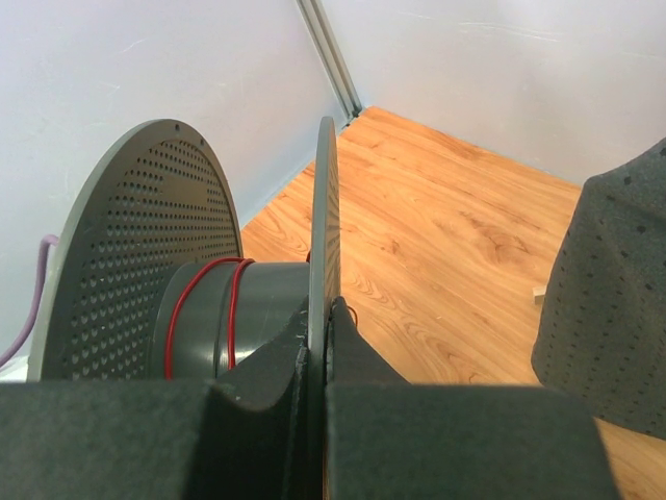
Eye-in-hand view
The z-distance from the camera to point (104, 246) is 0.12 meters.
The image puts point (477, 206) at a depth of 0.71 meters.
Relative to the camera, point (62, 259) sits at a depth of 0.11 meters.
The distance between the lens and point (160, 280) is 0.15 meters.
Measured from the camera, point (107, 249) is 0.13 meters away.
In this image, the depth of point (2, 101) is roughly 0.60 meters.
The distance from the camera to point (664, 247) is 0.23 meters.
